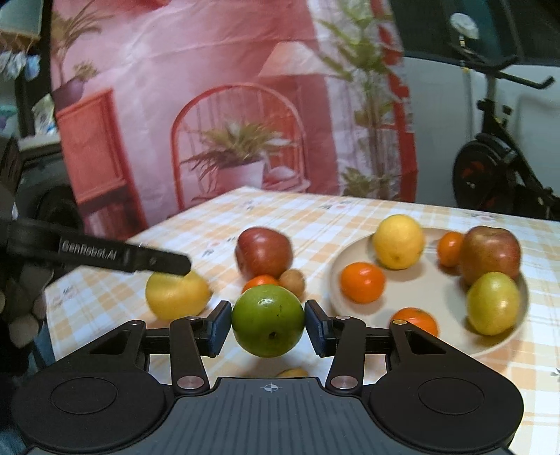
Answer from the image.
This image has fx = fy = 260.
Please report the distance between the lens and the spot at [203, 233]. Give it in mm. I'd say 452 mm.
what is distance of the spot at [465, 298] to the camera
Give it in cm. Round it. Roughly 18 cm from the viewpoint.
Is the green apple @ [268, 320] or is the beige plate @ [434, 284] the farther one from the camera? It would be the beige plate.
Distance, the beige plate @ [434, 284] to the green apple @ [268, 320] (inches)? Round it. 7 in
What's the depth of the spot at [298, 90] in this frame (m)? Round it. 0.70 m, roughly.
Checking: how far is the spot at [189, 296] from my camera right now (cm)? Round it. 22 cm or so.
